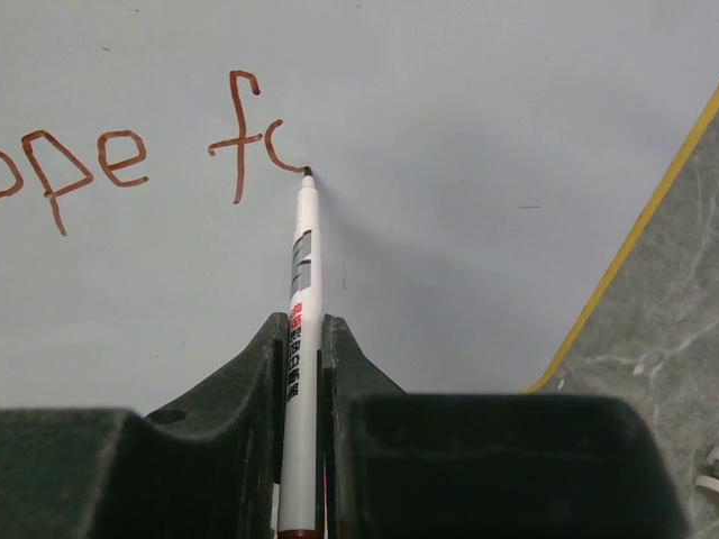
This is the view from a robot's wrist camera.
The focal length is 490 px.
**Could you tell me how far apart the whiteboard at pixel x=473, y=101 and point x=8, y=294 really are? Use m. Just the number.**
0.207

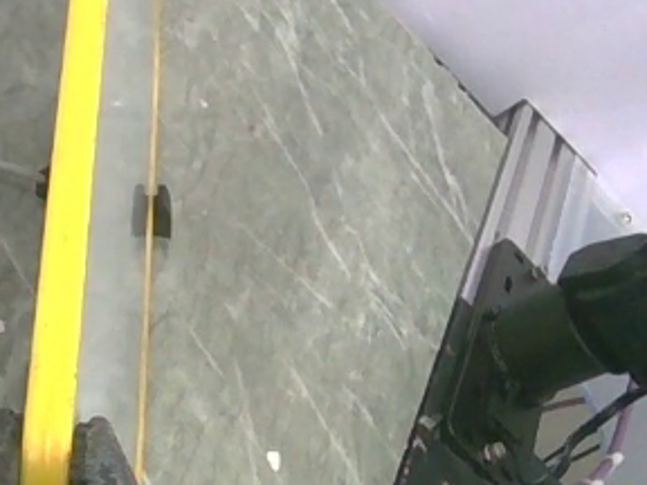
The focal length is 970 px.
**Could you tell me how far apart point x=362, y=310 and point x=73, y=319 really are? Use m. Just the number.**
0.479

